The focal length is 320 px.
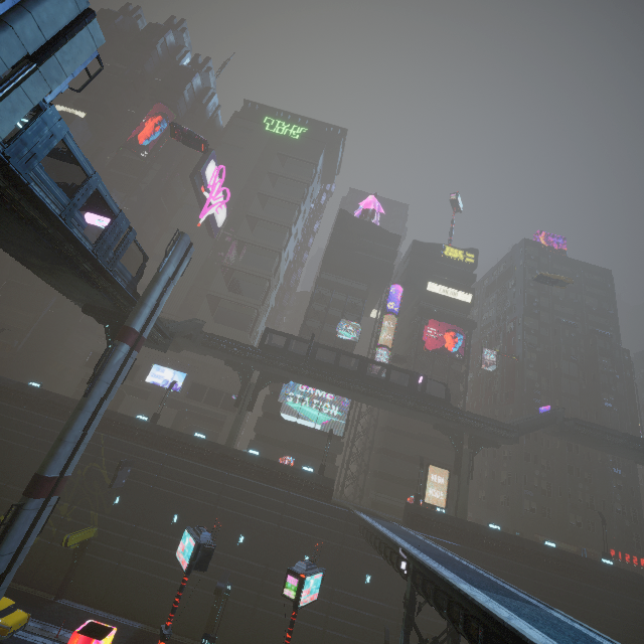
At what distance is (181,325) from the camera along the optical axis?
3177 centimetres

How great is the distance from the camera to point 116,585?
26.5 metres

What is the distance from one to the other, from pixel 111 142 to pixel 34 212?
6753 centimetres

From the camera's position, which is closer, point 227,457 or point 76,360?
point 227,457

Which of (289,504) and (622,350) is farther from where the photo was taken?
(622,350)

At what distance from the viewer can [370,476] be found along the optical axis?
45.1 meters

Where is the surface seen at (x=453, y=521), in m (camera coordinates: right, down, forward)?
(12.81, 19.49, 31.42)

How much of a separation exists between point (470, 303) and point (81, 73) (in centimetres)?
9338

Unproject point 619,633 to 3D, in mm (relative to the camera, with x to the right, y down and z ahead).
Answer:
(26433, 27686, 28625)

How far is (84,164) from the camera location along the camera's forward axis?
1520 cm

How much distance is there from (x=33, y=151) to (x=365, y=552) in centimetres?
3558

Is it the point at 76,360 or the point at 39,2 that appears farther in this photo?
the point at 76,360

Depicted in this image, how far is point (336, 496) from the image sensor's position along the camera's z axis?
41.9 metres

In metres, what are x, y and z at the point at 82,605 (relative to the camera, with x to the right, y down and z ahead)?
(-19.10, 22.54, 25.62)

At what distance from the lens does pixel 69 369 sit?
53.3m

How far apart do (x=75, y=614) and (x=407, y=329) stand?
163 feet

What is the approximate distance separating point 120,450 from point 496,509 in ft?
157

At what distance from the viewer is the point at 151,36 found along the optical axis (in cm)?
7338

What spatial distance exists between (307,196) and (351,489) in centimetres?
5683

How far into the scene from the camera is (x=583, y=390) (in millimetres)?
49688

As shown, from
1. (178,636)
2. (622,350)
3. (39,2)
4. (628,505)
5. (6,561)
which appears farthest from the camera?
(622,350)

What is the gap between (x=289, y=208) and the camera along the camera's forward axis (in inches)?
2514

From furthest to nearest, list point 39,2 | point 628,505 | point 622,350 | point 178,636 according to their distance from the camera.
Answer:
point 622,350 > point 628,505 > point 178,636 > point 39,2
